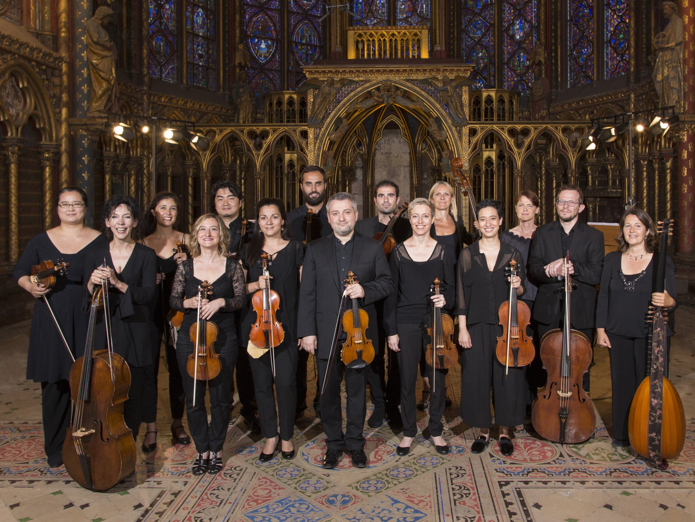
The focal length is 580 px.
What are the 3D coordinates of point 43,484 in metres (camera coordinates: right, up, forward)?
(-1.70, -1.25, 3.26)

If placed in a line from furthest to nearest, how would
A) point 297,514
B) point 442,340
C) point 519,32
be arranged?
point 519,32
point 442,340
point 297,514

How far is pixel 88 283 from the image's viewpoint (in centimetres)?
318

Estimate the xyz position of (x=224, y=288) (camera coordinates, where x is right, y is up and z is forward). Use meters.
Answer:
(-0.71, -0.16, 3.34)

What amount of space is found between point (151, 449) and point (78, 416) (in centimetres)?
85

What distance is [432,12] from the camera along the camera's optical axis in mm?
12023

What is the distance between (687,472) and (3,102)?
826 centimetres

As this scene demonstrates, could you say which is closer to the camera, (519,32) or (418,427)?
(418,427)

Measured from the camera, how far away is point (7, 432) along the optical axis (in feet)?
13.3

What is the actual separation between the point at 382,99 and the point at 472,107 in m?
3.12

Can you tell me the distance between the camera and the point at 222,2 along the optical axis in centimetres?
1311

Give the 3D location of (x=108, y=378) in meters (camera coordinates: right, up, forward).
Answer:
(-1.22, -0.60, 2.96)

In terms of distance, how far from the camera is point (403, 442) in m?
3.64

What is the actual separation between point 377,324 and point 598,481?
1571mm

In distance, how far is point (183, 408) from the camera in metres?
3.87

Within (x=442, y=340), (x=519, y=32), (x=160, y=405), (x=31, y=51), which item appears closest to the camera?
(x=442, y=340)

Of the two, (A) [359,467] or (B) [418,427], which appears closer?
(A) [359,467]

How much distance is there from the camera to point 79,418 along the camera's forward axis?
9.71ft

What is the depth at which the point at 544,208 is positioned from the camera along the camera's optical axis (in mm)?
11773

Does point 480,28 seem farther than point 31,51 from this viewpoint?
Yes

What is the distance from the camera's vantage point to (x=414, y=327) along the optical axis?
357 centimetres

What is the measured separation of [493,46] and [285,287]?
40.1 feet

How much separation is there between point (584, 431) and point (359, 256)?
1.76 metres
